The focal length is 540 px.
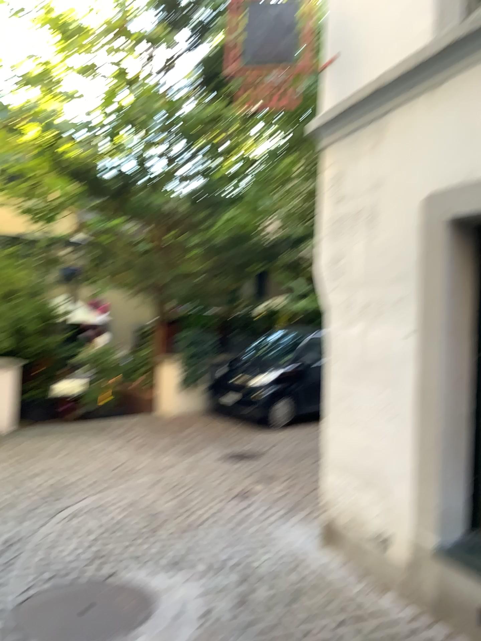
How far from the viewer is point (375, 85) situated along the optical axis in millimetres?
3176

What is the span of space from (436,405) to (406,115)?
5.31ft

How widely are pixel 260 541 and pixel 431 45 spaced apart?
313cm

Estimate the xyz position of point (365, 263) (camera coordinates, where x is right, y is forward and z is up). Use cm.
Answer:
(79, 333, 31)

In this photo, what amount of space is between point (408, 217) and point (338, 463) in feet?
5.41

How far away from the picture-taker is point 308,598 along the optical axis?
9.12ft

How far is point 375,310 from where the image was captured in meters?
3.22

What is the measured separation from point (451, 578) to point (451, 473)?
0.49 m

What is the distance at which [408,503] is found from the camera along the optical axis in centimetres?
288

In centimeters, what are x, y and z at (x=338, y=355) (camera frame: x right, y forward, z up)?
(65, 355, -28)

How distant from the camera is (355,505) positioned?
3.34 meters

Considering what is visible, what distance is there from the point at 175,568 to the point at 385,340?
1.84 meters

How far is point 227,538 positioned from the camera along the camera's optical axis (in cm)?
364

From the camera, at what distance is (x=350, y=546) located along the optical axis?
337cm

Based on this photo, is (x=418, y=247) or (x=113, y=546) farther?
(x=113, y=546)

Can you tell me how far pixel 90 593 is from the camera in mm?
2898

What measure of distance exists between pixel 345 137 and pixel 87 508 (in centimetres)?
339

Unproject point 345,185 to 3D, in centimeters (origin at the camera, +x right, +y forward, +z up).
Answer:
(71, 357, 86)

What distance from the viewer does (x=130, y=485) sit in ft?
15.8
